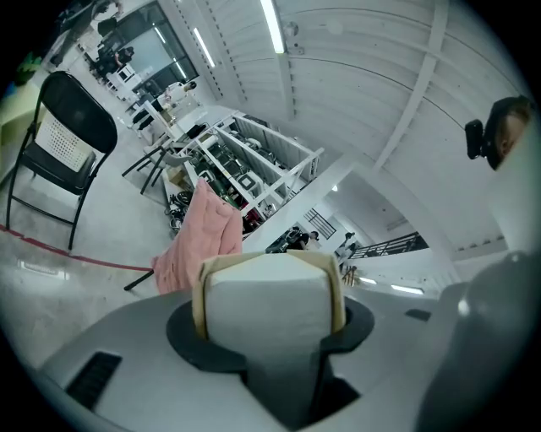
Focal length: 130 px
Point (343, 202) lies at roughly 616 cm from the camera.
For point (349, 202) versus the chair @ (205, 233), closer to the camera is the chair @ (205, 233).
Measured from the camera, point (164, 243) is 117 cm away.
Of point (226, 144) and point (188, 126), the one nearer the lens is point (226, 144).
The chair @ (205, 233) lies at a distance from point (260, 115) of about 339 cm.
